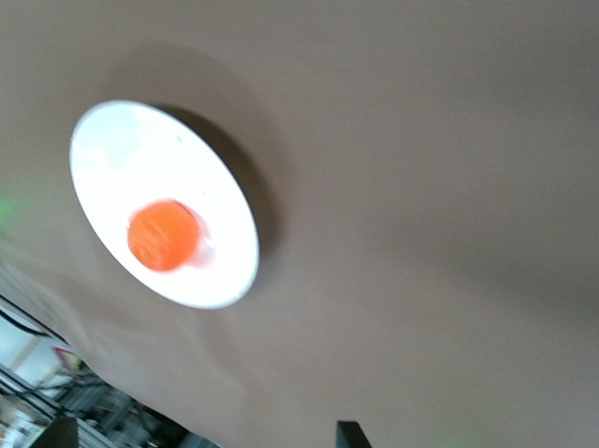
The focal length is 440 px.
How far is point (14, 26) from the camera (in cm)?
42.9
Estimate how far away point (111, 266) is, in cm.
59.6
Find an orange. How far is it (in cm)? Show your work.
Location: (164, 232)
Edge pixels: (139, 210), (188, 260)
Size in the image = sqrt((188 - 139)**2 + (260 - 210)**2) = 70 px
True size ~ 6.8 cm
Distance from the camera = focal length * true size / size in the image = 440 * 6.8 / 70 = 42.7 cm
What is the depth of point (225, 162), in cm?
39.1
